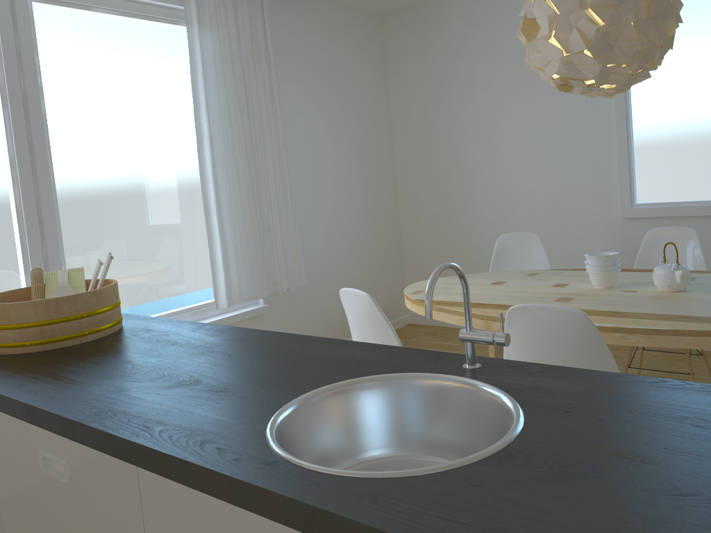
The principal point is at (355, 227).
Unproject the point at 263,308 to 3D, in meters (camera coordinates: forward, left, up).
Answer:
(4.11, 0.61, -0.54)

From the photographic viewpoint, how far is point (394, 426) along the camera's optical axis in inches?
45.5

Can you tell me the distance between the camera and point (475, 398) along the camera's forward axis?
3.54 ft

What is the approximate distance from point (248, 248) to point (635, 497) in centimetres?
341

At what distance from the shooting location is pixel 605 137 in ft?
14.1

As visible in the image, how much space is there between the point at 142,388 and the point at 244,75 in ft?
10.1

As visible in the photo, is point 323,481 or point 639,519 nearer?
point 639,519

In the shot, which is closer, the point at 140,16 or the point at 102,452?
the point at 102,452

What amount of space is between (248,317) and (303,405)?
299cm

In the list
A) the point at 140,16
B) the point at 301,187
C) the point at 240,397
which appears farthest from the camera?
the point at 301,187

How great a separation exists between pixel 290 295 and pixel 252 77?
1528 mm

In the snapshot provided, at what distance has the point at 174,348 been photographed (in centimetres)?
154

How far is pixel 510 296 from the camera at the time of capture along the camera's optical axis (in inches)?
112

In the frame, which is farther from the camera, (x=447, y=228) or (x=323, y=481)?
(x=447, y=228)

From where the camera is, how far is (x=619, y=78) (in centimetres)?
248

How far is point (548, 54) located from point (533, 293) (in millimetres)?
1079

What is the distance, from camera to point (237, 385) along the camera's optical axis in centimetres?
120

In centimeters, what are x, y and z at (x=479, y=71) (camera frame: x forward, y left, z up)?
(482, -97, 123)

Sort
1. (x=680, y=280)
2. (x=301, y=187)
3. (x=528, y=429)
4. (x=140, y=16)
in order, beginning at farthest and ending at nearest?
(x=301, y=187) → (x=140, y=16) → (x=680, y=280) → (x=528, y=429)

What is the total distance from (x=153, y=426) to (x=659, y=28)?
230cm

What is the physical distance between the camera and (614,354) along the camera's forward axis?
4.13m

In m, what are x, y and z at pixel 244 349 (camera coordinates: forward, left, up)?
(1.47, 0.26, -0.29)

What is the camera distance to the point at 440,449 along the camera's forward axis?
3.69 feet
